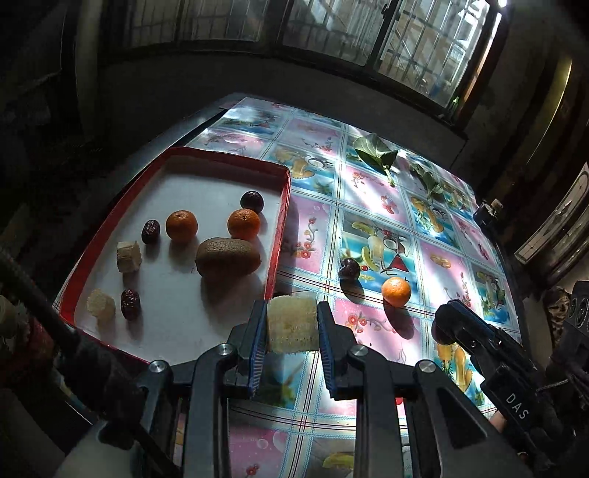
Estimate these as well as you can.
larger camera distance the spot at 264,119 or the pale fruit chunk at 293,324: the spot at 264,119
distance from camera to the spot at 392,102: 40in
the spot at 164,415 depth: 2in
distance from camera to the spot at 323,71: 38in
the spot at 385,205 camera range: 15in
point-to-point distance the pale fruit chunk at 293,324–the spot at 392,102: 55in
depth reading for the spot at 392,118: 43in
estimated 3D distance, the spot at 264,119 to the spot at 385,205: 14in
